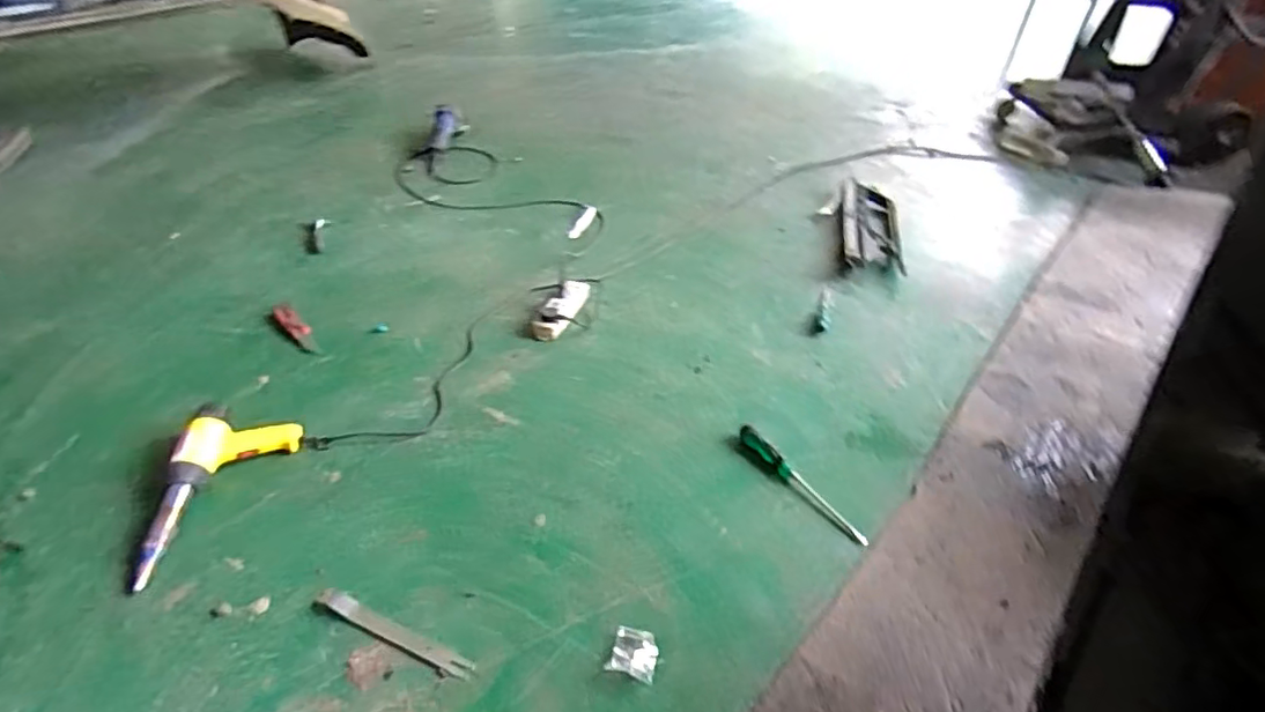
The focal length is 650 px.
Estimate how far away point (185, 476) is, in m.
0.942
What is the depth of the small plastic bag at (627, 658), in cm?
81.5
